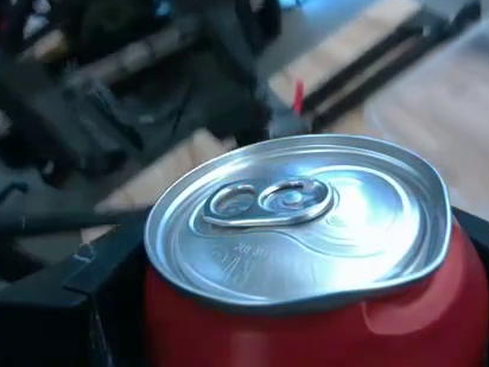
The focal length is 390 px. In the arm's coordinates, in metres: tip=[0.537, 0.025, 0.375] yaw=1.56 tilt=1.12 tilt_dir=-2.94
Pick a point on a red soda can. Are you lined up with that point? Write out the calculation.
Red soda can: at (298, 235)
Spot straight below the gripper: (305, 217)
Error right in the image ~ 0.006 m
Error up in the image ~ -0.021 m
Image right, in the arm's axes = (cos(yaw), sin(yaw)) = (cos(1.56), sin(1.56)) = (0.011, 1.000)
Image up, in the arm's axes = (-sin(yaw), cos(yaw)) = (-1.000, 0.011)
Move = error right * image right + error up * image up = 0.006 * (0.011, 1.000) + (-0.021) * (-1.000, 0.011) = (0.021, 0.006) m
New position = tip + move = (0.537, 0.025) + (0.021, 0.006) = (0.558, 0.031) m
Length of the move = sqrt(0.021**2 + 0.006**2) = 0.022 m
Lined up (within 0.02 m)? 0.022 >= 0.02, so no
